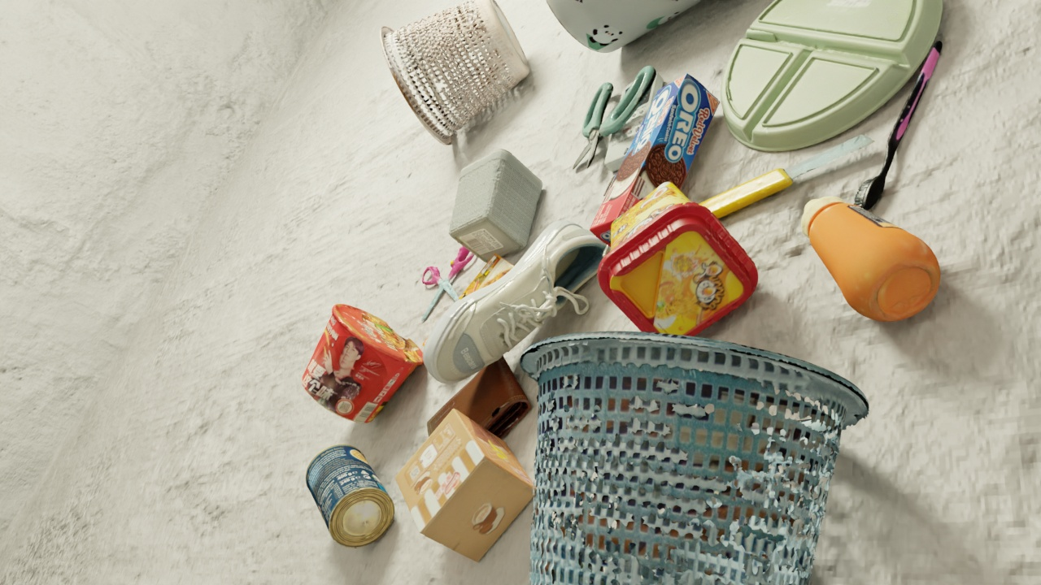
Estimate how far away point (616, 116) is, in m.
0.960
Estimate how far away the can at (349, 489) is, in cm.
85.6
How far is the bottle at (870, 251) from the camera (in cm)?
58.2
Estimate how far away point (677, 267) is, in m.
0.632
